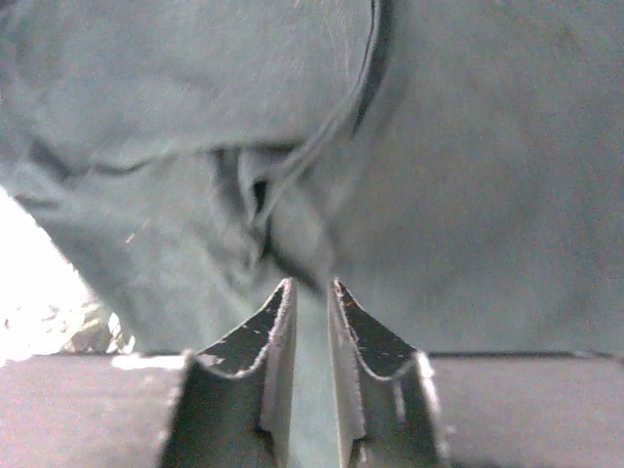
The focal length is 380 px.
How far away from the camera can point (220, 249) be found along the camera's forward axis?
198 millimetres

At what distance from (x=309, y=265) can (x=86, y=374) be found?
5.56 inches

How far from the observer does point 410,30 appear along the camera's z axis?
0.426 ft

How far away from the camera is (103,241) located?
0.246 metres

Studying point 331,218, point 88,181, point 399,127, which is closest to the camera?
point 399,127

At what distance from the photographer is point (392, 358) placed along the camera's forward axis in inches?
2.95

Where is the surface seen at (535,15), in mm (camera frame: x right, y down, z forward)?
(66, -67, 113)

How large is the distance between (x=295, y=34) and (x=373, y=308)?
116mm

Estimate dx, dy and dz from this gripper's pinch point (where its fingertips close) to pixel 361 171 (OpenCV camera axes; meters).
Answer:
(0.020, -0.046, 0.002)

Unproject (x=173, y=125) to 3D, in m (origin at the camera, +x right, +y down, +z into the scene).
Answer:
(-0.071, -0.056, 0.190)

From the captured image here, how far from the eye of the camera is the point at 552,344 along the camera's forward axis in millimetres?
133

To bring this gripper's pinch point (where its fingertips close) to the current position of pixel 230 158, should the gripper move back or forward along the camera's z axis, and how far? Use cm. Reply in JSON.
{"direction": "forward", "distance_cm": 2.9}

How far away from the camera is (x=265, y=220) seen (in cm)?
17.8

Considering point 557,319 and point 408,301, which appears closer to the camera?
point 557,319

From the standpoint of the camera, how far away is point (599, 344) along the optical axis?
12.6 cm

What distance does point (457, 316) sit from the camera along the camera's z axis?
0.482 feet

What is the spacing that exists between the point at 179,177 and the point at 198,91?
0.149 ft

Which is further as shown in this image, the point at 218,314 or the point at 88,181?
the point at 88,181

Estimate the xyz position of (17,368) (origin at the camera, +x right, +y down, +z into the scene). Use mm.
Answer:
(-27, 12, 34)

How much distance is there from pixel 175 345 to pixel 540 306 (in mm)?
201

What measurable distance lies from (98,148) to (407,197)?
7.32 inches

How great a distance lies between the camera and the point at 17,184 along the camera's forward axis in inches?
10.96

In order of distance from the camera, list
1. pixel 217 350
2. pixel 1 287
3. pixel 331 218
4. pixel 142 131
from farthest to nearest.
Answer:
pixel 1 287
pixel 142 131
pixel 331 218
pixel 217 350

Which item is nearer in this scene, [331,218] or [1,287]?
[331,218]

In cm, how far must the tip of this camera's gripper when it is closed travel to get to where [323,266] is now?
2.3

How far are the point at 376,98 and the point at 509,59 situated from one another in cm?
4.5

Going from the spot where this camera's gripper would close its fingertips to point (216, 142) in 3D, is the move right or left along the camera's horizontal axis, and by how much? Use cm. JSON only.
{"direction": "left", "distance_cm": 4.4}
